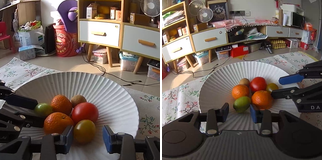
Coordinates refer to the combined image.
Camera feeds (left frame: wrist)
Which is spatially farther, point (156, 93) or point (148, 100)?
point (156, 93)

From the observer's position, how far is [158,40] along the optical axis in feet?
2.59

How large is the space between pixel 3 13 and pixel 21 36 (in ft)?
2.58

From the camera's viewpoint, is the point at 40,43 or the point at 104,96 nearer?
the point at 104,96

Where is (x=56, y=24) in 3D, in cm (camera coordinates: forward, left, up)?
(130.2, 24.5, 57.8)

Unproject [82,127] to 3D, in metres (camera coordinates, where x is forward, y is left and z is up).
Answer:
(0.156, -0.003, -0.057)

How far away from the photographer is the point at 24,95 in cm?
22.4

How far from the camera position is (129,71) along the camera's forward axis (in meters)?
1.08

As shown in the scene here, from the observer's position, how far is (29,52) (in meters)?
1.38

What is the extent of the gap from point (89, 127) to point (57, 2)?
1.62 meters

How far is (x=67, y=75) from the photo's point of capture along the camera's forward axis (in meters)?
0.27

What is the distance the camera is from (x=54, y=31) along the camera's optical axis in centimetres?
131.2

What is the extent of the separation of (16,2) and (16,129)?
1.75 meters

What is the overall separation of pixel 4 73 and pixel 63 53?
1003 millimetres

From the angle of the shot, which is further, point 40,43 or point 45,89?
point 40,43

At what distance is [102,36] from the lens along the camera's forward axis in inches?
40.72

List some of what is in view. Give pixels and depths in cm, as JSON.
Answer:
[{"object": "yellow-green tomato", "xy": [84, 130], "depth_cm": 15.3}]

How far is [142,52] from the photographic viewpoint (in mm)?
900
